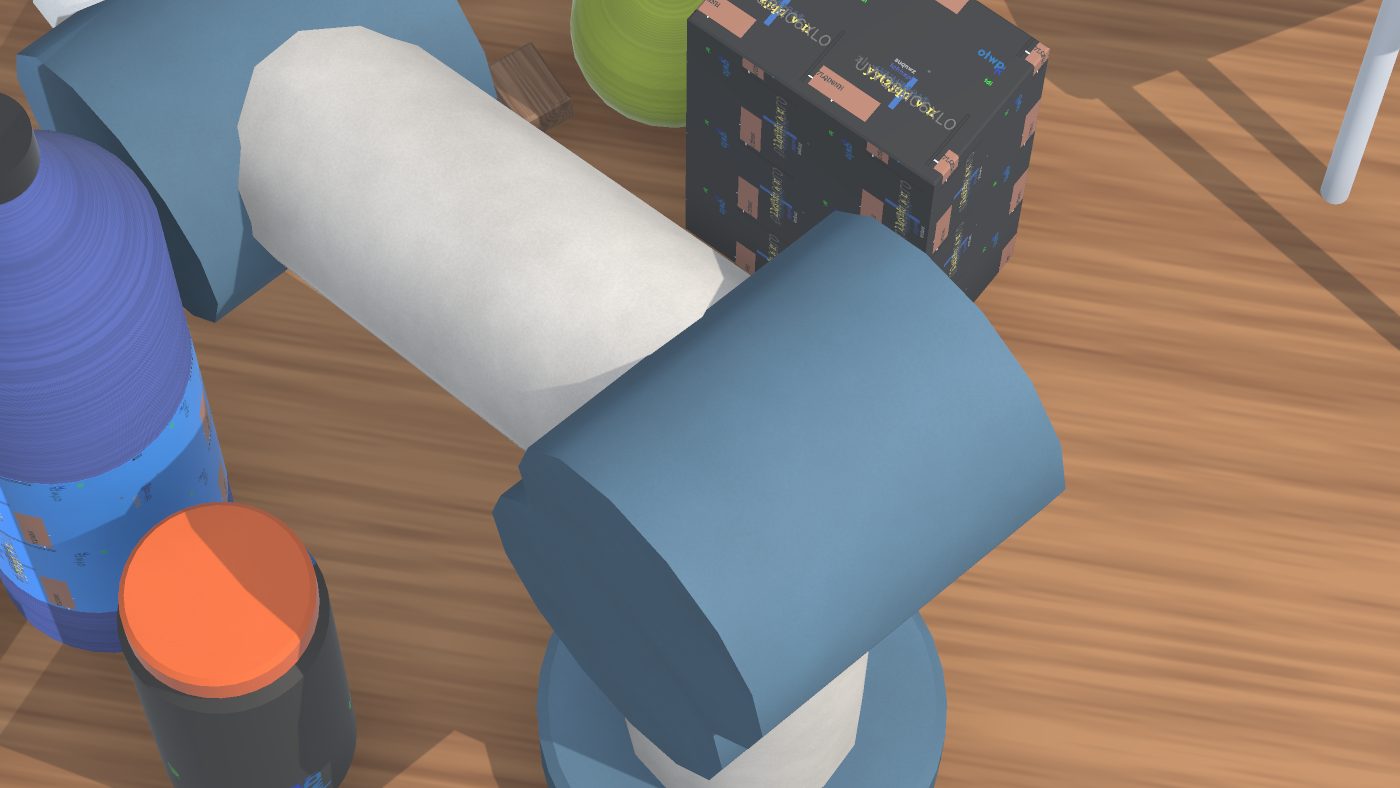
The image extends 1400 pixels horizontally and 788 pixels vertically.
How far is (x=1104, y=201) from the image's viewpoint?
4.864 feet

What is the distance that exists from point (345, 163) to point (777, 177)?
211mm

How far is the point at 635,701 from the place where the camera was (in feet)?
4.00

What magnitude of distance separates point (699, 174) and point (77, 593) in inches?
10.67

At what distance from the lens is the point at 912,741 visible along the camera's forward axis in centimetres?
135.7

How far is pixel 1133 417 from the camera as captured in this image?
1446 mm

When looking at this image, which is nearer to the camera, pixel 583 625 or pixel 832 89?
pixel 583 625

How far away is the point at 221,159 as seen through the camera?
125.2 centimetres

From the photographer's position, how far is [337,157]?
1.23 m

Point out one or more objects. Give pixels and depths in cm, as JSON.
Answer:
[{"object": "block", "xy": [531, 88], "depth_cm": 148.1}]

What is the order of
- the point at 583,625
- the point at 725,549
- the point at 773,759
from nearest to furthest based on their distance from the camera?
the point at 725,549, the point at 583,625, the point at 773,759

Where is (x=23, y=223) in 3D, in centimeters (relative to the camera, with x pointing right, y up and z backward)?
(-20.0, 5.0, -115.9)

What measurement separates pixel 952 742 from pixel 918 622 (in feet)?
0.16

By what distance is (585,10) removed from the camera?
57.16 inches

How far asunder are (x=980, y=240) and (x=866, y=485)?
1.068ft

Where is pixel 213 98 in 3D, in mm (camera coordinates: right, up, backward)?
(-155, 94, -1252)

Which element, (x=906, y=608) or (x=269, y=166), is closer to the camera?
(x=906, y=608)

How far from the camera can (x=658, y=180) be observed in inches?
58.46
